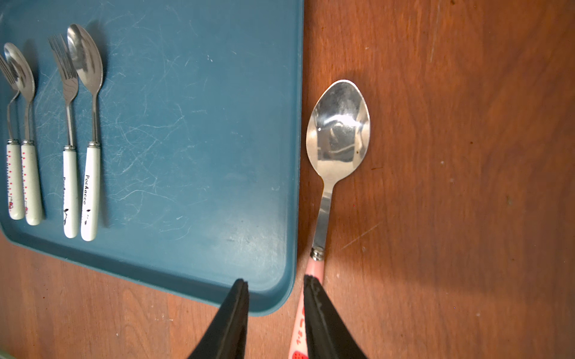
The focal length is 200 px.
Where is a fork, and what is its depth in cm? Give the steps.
Position in the image: (58, 46)
Edges: (61, 35), (77, 234)
Apparent span = sqrt((77 - 61)^2 + (234 - 35)^2) = 200 px
Actual span ≈ 18.1 cm
Depth = focal length * actual span / apparent span = 200 * 18.1 / 200 = 18.1 cm
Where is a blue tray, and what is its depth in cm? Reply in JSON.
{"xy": [200, 94], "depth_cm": 14.7}
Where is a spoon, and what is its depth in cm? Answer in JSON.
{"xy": [338, 126], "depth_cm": 10.7}
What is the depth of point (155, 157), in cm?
16.5
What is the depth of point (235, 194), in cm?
14.3
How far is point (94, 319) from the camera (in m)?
0.21
